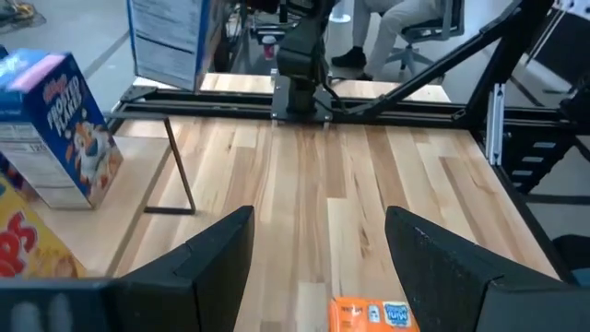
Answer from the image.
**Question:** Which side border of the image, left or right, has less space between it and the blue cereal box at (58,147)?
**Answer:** left

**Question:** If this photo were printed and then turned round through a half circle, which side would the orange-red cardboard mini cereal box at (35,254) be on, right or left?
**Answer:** right

